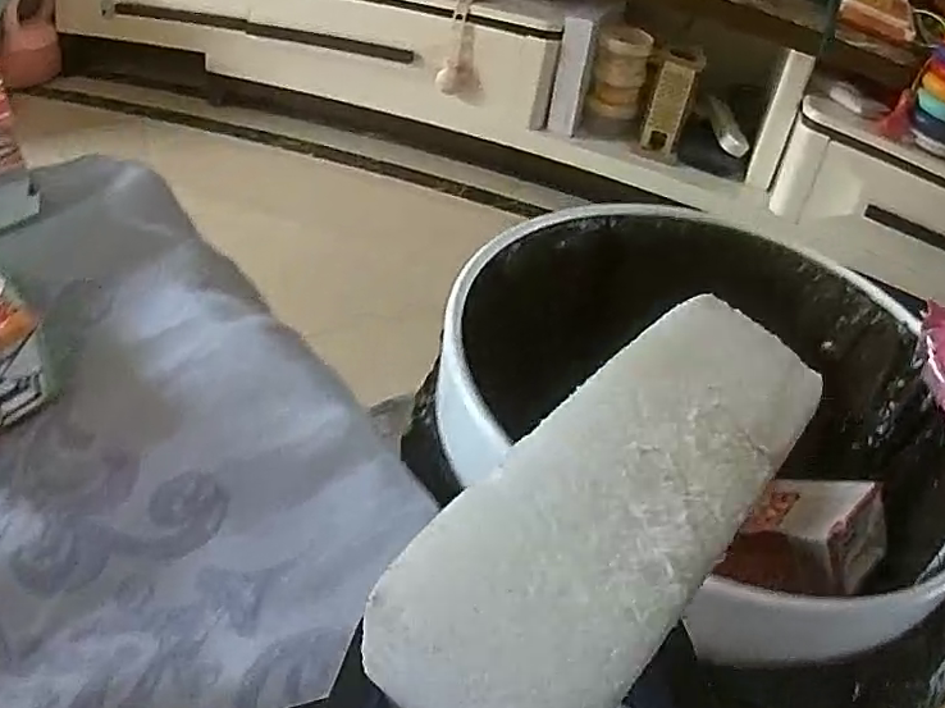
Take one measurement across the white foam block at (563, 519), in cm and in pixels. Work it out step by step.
True size ≈ 2.8 cm
Endpoints: (501, 465), (677, 619)
Apparent size = √((677 − 501)² + (619 − 465)²) = 234 px
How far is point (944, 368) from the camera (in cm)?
16.5
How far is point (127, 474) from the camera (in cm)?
19.8
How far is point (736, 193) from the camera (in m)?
1.22
